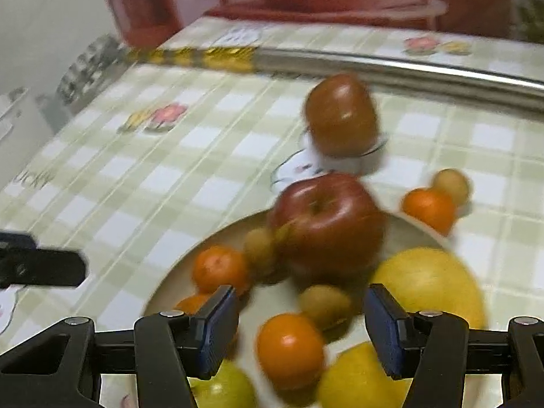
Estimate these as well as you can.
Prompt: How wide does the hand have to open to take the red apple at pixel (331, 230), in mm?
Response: 62 mm

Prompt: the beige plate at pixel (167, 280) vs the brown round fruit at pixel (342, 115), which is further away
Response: The brown round fruit

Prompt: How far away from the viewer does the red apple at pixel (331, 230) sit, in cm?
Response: 22.7 cm

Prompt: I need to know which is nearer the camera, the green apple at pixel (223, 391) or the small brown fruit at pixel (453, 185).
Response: The green apple

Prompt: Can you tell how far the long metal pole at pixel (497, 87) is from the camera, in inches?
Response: 14.0 in

